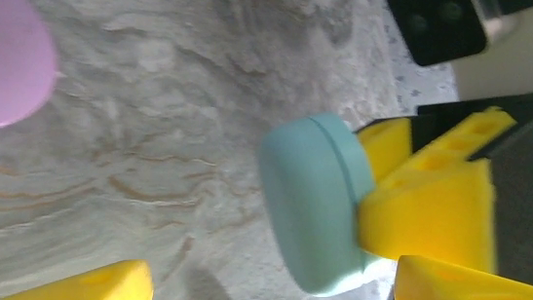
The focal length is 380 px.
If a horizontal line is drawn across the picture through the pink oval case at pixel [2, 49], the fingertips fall below it.
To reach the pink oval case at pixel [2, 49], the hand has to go left.
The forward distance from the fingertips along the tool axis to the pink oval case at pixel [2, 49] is 2.6 centimetres.
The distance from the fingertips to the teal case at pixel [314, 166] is 3.3 centimetres.
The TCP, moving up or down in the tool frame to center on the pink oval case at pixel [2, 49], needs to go 5.0 centimetres up.
